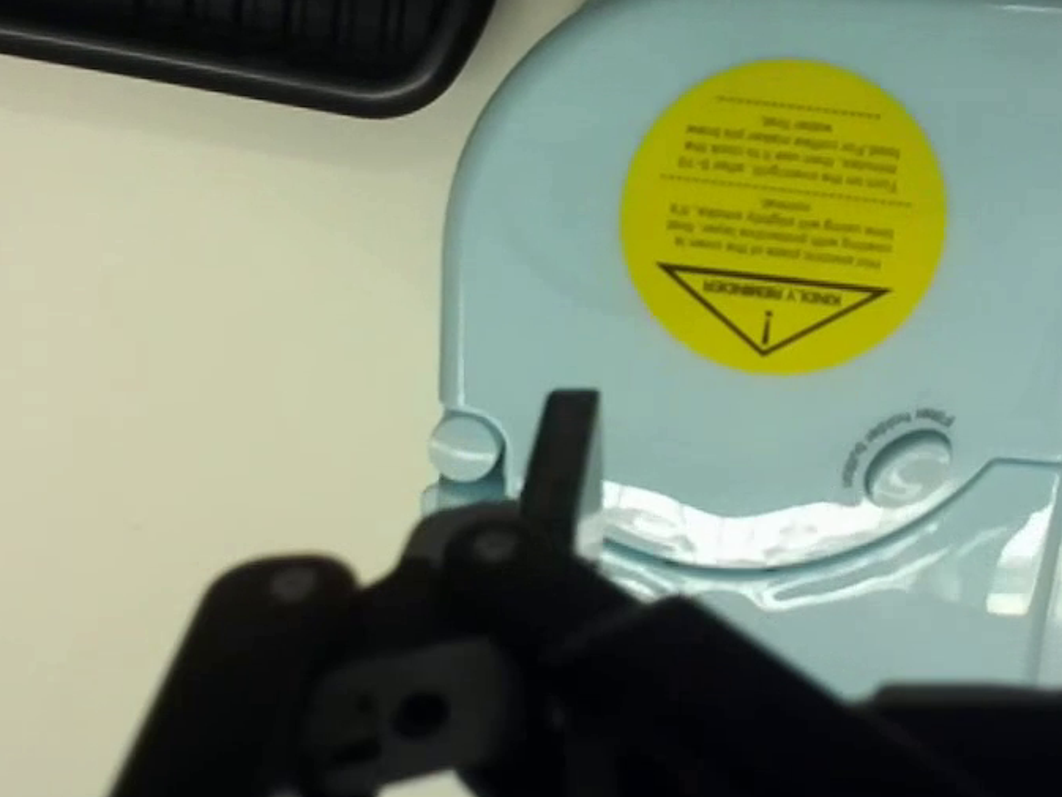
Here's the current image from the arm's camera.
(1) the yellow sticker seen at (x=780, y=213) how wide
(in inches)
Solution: 2.6 inches
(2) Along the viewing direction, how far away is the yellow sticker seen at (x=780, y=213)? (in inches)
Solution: 9.2 inches
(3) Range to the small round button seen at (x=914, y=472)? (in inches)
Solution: 9.8 inches
